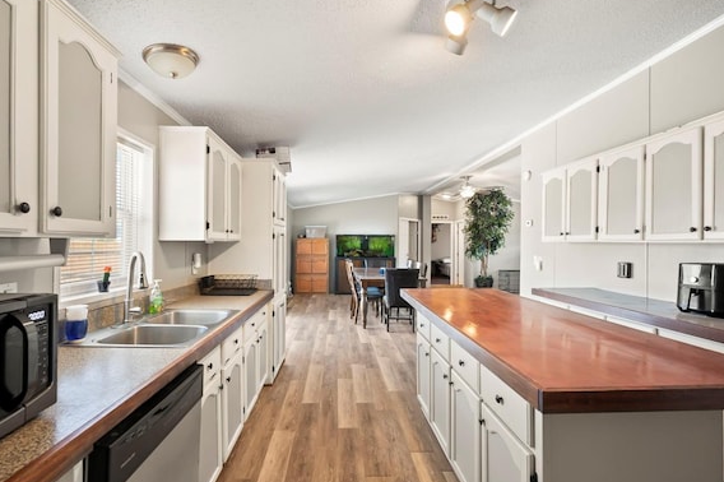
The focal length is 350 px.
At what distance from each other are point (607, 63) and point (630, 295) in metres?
1.67

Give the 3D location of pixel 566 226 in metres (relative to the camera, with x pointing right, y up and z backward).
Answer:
(1.75, 0.12, -3.11)

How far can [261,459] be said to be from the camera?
2.10 metres

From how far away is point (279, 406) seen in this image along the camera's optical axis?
9.23 feet

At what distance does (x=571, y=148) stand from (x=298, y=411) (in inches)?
132

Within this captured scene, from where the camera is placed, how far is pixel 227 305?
2470 millimetres

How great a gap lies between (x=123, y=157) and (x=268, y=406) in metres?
2.13

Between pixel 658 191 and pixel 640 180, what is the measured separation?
0.16 meters

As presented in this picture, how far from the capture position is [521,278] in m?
4.12

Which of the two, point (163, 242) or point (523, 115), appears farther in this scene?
point (523, 115)

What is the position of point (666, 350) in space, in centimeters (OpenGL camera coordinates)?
(113, -41, -135)

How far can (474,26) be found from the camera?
197 centimetres

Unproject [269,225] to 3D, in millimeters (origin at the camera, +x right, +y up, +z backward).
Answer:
(-872, 144, -3245)

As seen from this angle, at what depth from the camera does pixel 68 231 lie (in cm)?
113

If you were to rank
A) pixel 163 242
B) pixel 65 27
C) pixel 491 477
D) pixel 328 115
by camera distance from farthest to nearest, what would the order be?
1. pixel 328 115
2. pixel 163 242
3. pixel 491 477
4. pixel 65 27

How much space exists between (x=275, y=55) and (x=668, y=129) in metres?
2.60

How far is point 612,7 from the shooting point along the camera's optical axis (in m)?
1.88

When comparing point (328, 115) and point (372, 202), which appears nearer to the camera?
point (328, 115)

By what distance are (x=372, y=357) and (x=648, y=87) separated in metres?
3.45

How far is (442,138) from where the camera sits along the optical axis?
13.5ft

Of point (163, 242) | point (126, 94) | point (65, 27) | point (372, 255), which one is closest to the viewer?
point (65, 27)

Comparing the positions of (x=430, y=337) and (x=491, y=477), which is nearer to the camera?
(x=491, y=477)

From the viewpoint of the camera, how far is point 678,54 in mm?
2379
